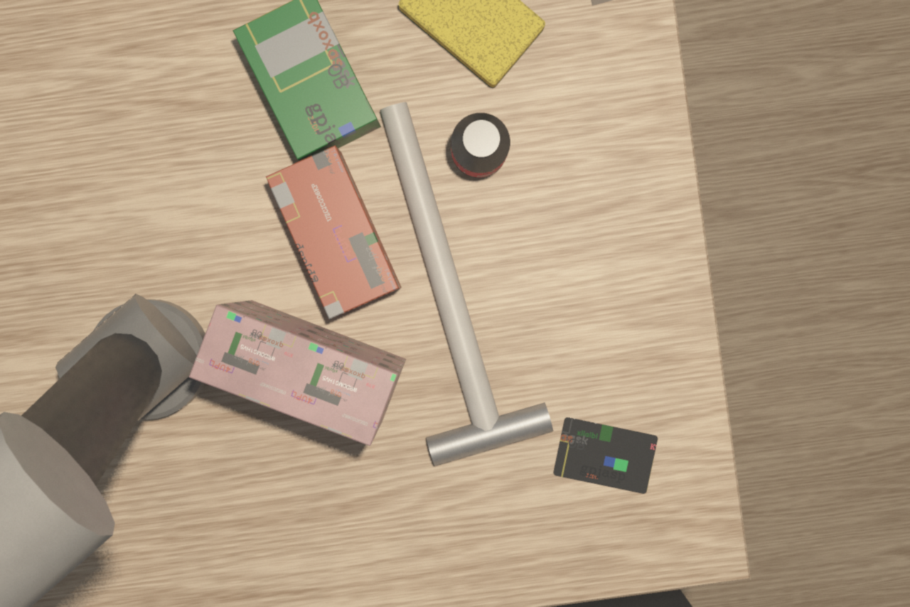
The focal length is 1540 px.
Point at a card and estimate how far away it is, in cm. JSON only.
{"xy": [605, 455], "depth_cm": 138.3}
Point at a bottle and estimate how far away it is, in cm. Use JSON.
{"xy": [480, 145], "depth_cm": 125.9}
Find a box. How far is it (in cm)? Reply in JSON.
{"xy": [333, 232], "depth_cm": 130.7}
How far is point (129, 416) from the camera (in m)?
1.045
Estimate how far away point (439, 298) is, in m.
1.359
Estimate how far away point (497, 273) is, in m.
1.381
